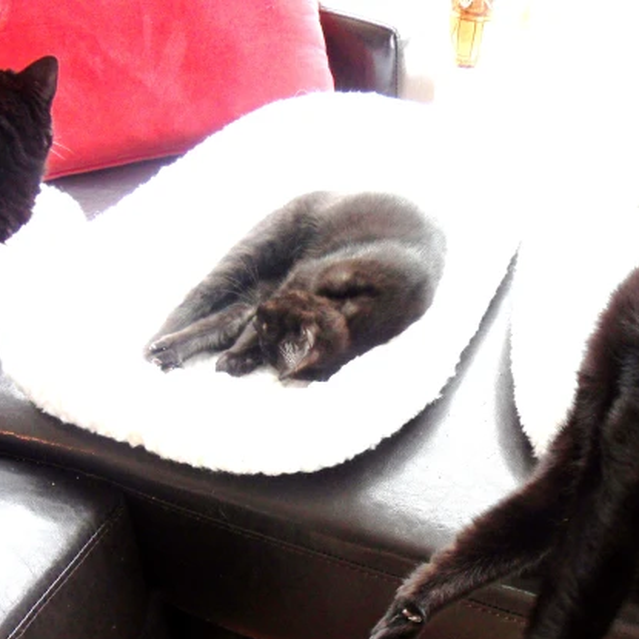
In this picture, how far from the camera is the curled sleeping black cat located at x=311, y=288? Give it in millimeters.
889
